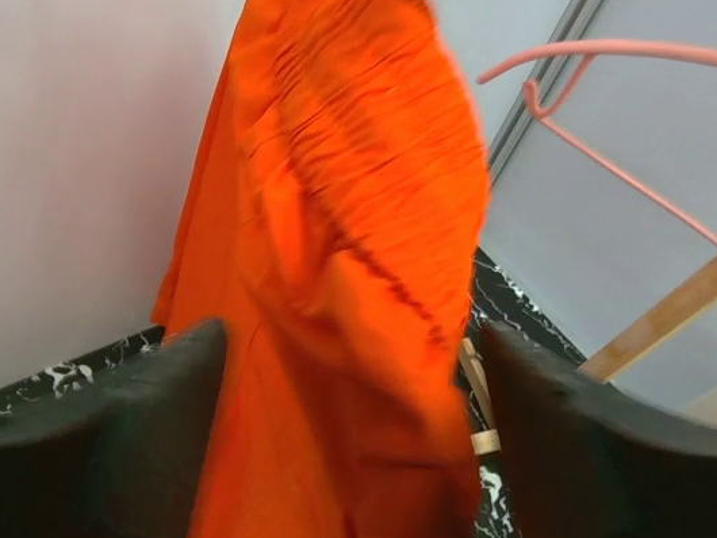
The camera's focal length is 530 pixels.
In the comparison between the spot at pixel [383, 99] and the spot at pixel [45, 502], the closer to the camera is the spot at pixel [45, 502].
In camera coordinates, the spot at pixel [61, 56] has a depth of 32.7 centimeters.
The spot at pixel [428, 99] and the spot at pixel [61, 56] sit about 30.0 centimeters from each other.
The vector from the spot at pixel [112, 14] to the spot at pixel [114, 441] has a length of 33.0 centimeters.
